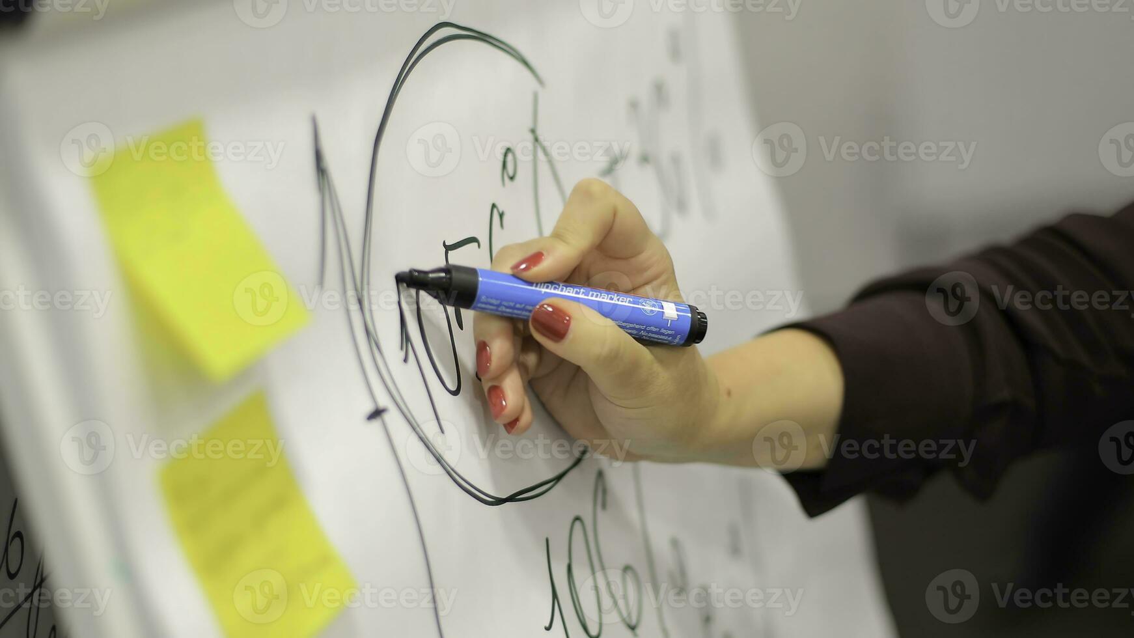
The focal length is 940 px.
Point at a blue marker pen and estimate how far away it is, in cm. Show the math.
Location: (533, 295)
Endpoints: (397, 277), (707, 327)
Apparent size = √((707 − 397)² + (327 − 277)²) = 314 px
Physical size ≈ 14.3 cm
Depth = focal length × physical size ÷ apparent size = 940 × 14.3 ÷ 314 = 42.8 cm
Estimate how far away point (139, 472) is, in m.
0.325
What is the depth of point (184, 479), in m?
0.336
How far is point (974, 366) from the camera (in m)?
0.630
